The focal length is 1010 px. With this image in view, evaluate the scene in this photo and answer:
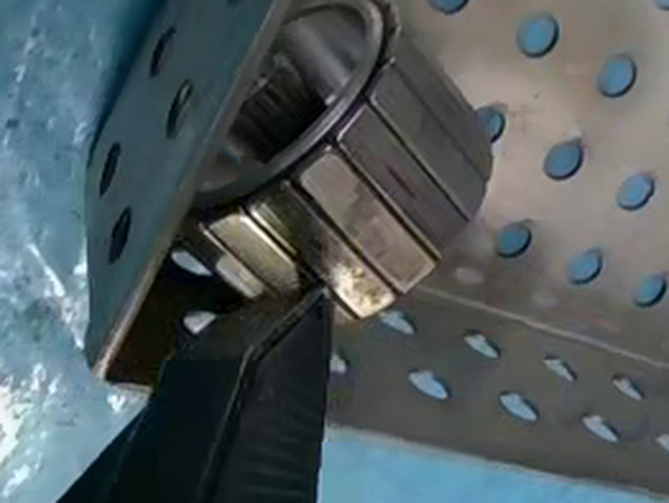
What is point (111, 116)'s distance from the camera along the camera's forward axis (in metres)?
0.133

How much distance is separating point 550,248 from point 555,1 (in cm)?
4.2

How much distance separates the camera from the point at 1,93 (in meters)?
0.132

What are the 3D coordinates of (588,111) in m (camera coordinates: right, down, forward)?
(0.039, -0.022, 0.152)

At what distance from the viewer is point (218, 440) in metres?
0.073

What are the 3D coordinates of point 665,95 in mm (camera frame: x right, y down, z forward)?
(52, -24, 153)

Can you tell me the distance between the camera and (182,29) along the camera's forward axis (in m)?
0.115

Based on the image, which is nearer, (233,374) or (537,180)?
(233,374)

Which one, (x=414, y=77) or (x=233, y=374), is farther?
(x=414, y=77)

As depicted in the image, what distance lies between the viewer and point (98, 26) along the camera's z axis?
13.0cm

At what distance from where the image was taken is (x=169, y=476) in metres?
0.070

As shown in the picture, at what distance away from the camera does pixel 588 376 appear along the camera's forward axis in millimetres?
170

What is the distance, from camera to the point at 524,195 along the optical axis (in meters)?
0.157

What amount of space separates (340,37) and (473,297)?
66 mm

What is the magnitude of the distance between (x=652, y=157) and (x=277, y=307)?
86 millimetres

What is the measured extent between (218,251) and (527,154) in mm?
60

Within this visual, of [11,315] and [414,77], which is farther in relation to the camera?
[11,315]
